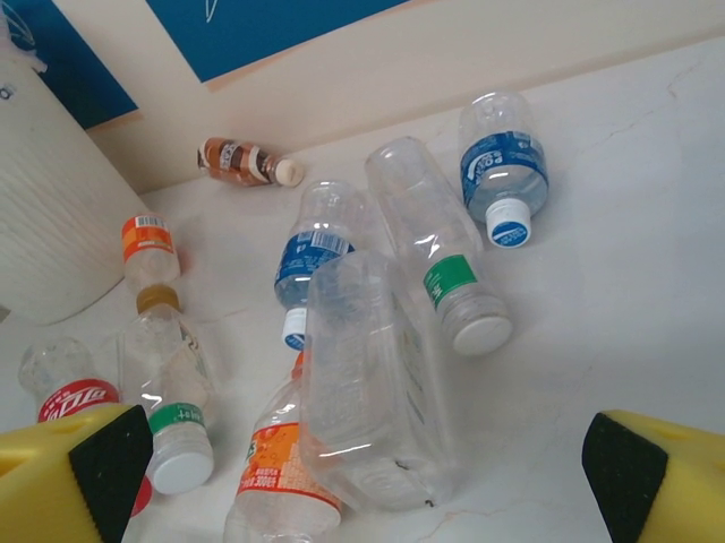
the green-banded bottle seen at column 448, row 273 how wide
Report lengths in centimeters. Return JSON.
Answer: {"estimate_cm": 6}
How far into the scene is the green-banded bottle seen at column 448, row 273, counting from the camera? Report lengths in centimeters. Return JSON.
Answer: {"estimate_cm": 29}
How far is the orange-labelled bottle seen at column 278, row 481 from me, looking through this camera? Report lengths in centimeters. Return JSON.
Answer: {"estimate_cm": 23}
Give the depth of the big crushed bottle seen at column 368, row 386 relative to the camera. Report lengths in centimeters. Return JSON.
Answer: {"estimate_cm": 21}
